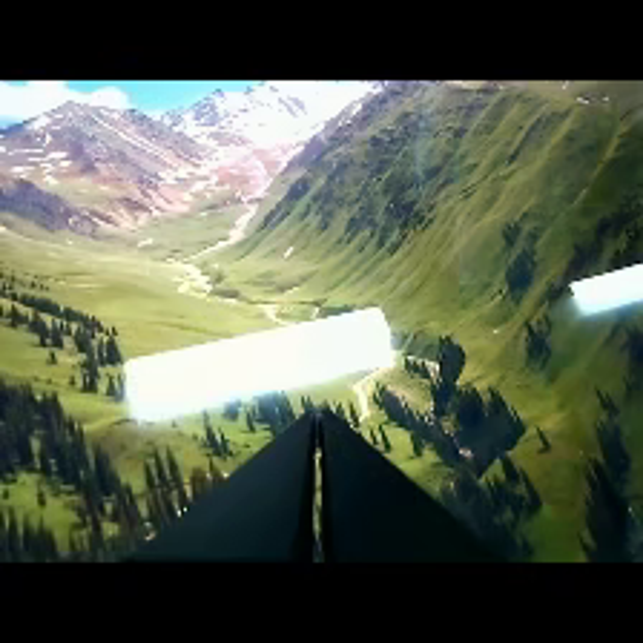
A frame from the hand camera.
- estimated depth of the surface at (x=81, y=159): 24.2 inches
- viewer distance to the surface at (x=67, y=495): 17.9 inches
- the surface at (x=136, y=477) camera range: 18.5 inches
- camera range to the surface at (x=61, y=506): 17.7 inches
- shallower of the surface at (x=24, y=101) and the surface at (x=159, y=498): The surface at (x=159, y=498)
